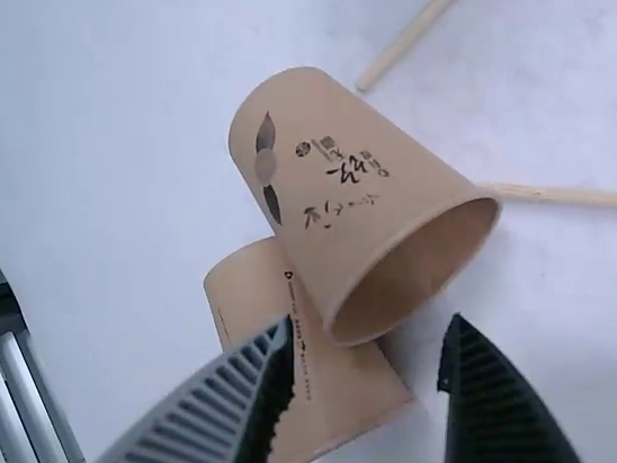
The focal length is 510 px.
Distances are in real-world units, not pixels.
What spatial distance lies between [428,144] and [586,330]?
0.276 ft

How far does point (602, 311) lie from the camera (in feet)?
0.549

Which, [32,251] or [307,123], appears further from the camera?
[32,251]

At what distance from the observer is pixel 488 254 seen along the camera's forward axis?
18.6 cm

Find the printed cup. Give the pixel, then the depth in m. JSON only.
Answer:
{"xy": [357, 221], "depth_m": 0.140}

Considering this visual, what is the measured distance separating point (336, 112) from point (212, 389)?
97 millimetres

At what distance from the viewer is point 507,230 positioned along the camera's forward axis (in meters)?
0.180

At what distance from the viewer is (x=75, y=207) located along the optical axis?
0.362 m

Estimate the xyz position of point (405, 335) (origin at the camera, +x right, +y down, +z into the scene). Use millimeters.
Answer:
(41, 43, 214)

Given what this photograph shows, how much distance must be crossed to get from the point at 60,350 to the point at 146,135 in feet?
0.721

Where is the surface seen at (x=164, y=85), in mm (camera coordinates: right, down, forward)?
(-77, -79, 278)

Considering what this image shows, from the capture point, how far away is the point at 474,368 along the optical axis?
0.109 metres

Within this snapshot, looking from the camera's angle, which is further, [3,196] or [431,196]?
[3,196]

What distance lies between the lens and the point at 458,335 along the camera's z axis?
0.400 ft

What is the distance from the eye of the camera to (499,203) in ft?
0.524

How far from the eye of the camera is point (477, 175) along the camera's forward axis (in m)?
0.183

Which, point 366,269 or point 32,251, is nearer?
point 366,269

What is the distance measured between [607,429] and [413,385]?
0.235 ft
